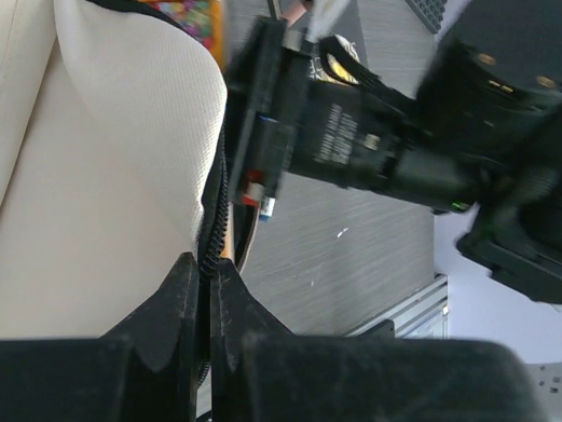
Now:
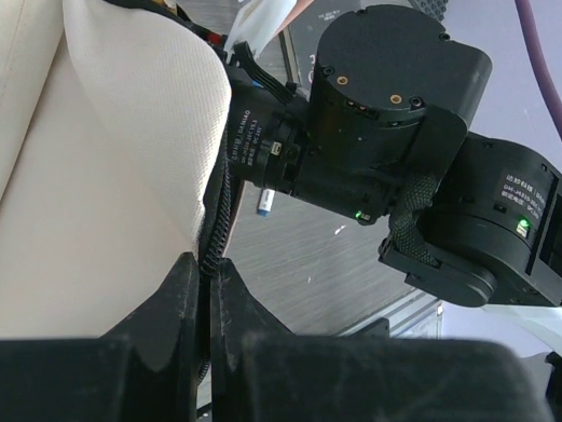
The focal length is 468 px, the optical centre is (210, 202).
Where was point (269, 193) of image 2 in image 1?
[270, 199]
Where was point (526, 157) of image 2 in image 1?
moved
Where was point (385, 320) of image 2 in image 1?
[390, 321]
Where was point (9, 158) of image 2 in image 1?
[10, 171]
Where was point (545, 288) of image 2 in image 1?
moved
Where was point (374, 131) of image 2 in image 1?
moved
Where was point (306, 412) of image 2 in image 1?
on the gripper
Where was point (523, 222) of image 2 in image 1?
moved
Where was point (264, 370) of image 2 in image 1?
on the gripper
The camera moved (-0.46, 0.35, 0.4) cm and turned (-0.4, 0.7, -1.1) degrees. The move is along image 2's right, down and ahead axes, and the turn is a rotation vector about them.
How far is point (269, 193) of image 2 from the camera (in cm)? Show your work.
Same point in image 1: (270, 199)
Lens distortion: small
With the camera's turn undone = (270, 199) rotated by (0.4, -0.7, 1.1) degrees = (264, 197)
Disparity in x = 264 − 269 = -5 px, too small to triangulate
Depth ≈ 55.0 cm
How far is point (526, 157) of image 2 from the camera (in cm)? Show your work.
Same point in image 1: it moved, so can't triangulate
Depth ≈ 22.9 cm
